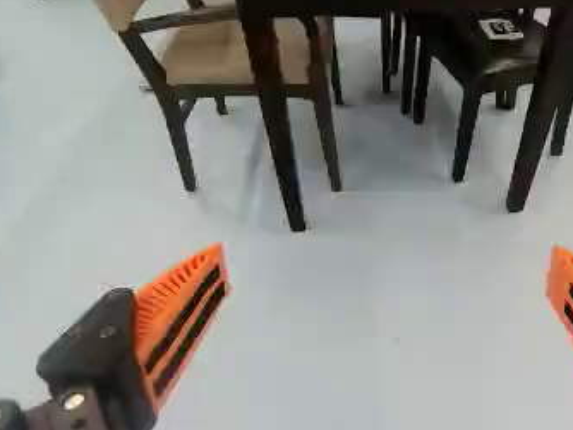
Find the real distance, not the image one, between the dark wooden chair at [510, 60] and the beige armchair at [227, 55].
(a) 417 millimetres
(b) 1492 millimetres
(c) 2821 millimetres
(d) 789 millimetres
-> (d) 789 millimetres
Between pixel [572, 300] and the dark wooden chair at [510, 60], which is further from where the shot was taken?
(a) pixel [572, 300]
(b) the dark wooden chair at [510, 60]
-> (b) the dark wooden chair at [510, 60]
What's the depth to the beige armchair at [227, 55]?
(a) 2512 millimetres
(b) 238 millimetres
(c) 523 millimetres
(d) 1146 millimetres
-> (d) 1146 millimetres
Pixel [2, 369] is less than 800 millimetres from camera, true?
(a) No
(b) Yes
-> (a) No
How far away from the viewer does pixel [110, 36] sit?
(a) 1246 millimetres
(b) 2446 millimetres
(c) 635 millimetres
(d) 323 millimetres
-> (b) 2446 millimetres
